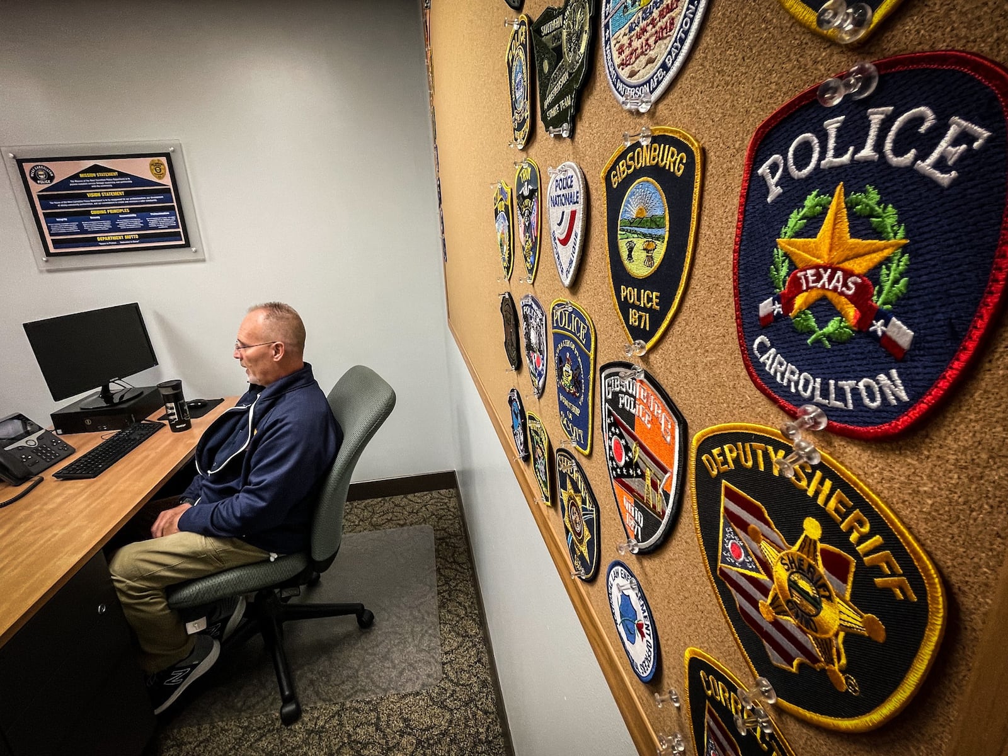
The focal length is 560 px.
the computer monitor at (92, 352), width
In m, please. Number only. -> 0.42
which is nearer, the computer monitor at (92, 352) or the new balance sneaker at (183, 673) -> new balance sneaker
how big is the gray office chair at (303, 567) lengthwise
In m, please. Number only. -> 0.98
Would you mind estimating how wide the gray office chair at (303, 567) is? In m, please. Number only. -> 0.55
